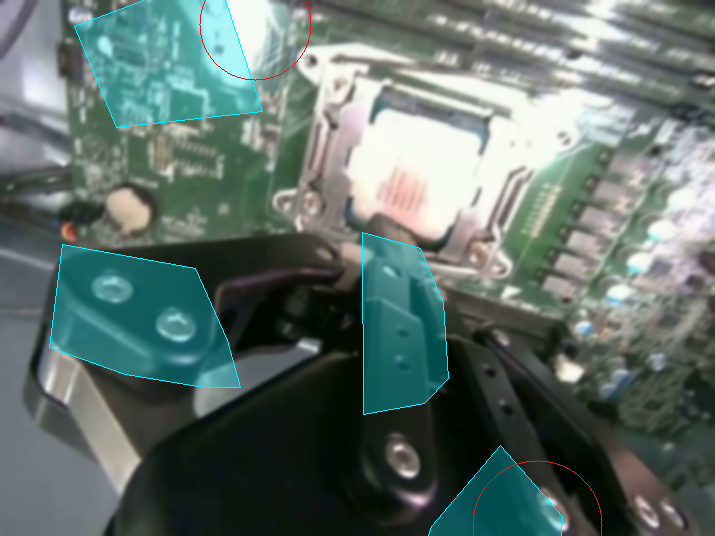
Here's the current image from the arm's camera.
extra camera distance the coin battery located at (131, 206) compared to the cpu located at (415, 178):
3 centimetres
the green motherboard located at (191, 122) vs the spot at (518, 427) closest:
the spot at (518, 427)
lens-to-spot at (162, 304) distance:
8 centimetres
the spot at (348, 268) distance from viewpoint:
12 centimetres
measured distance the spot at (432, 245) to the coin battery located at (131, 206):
13 centimetres
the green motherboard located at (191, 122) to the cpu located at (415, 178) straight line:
9 centimetres
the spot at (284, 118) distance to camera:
17 centimetres
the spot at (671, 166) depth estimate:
16 centimetres
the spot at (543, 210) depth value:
17 centimetres
